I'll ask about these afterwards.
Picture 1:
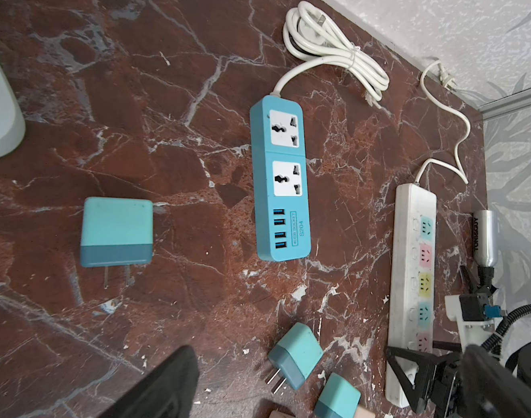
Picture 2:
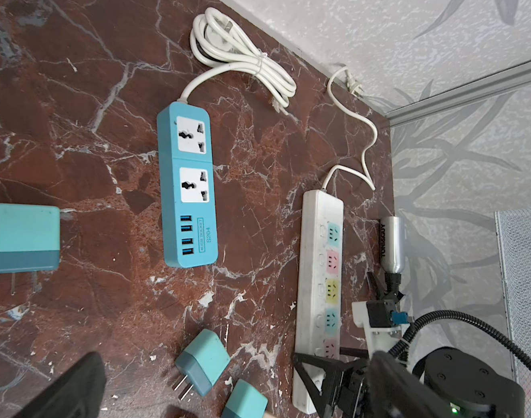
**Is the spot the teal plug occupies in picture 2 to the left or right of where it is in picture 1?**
left

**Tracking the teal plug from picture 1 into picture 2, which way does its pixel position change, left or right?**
left

